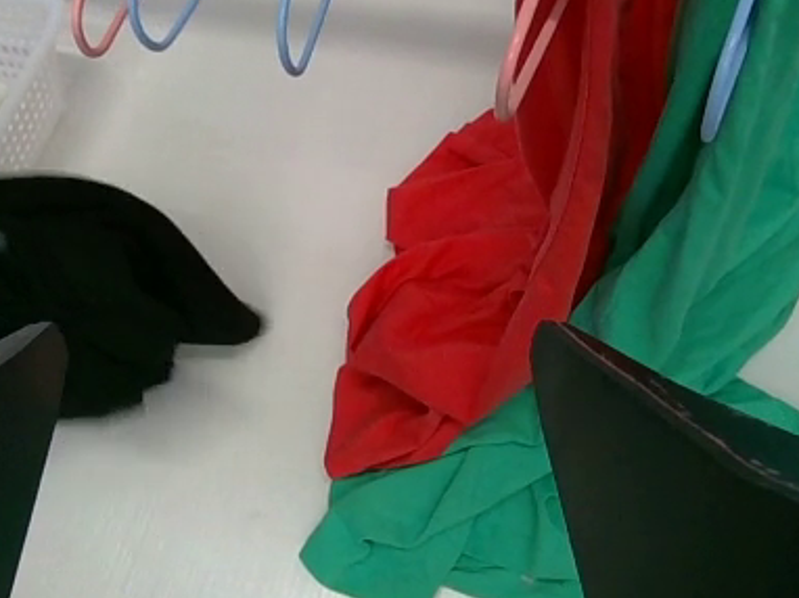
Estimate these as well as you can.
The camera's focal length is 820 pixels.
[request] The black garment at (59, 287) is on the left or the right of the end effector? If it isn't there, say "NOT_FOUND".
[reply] Left
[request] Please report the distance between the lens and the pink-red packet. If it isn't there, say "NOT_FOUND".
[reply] NOT_FOUND
